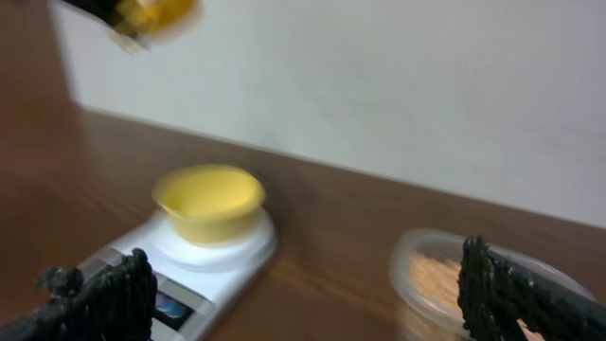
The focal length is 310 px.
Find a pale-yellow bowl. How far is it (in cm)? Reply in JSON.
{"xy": [209, 195], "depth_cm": 41.7}
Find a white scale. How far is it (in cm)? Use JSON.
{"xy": [204, 273], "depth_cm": 33.2}
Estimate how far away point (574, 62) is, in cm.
46.3
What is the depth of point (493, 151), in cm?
54.5
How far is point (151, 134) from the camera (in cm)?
78.3
